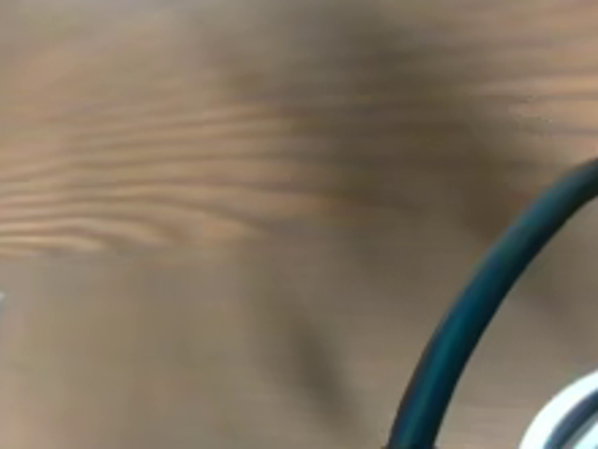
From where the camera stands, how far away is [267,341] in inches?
16.66

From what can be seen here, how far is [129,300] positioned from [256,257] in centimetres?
10.8

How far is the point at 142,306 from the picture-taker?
0.498m

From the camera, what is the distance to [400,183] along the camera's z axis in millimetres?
379

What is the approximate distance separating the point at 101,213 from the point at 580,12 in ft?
1.045

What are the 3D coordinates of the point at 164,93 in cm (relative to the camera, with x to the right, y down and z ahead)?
(-7.6, -7.5, 51.5)

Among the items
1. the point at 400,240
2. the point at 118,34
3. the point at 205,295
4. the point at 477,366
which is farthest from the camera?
the point at 118,34

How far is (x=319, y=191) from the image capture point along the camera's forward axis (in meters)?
0.413

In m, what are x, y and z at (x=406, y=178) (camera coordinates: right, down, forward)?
(0.047, -0.020, 0.378)

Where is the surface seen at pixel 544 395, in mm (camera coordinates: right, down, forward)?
(90, 62, 315)

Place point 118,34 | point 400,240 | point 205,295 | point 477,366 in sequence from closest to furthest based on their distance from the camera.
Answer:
1. point 477,366
2. point 400,240
3. point 205,295
4. point 118,34

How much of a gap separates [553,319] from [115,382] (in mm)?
278

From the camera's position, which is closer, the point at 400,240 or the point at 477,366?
the point at 477,366

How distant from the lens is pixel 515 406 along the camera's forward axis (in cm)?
32.2

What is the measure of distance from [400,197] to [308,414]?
107mm

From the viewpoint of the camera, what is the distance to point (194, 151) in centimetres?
48.7

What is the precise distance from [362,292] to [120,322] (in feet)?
0.595

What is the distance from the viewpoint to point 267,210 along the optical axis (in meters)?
0.438

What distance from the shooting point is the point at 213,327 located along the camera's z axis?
1.485 feet

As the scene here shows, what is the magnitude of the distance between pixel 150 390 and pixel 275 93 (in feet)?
0.567

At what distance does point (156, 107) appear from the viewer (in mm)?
520

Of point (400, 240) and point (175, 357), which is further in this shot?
point (175, 357)

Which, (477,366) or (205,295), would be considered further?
(205,295)
